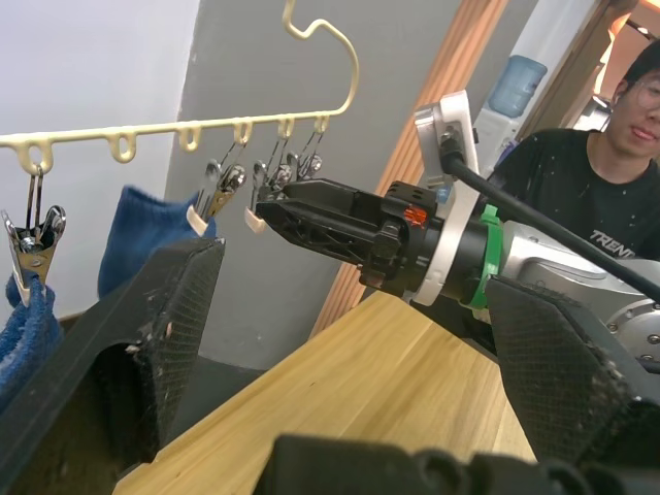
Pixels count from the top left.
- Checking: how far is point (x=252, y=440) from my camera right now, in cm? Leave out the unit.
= 35.8
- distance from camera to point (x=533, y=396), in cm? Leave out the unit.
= 8.3
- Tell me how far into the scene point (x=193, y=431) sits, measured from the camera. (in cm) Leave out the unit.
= 35.1
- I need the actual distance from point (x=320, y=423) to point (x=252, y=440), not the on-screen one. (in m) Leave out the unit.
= 0.071
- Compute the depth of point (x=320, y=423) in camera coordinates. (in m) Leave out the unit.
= 0.396
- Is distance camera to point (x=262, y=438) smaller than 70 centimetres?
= Yes
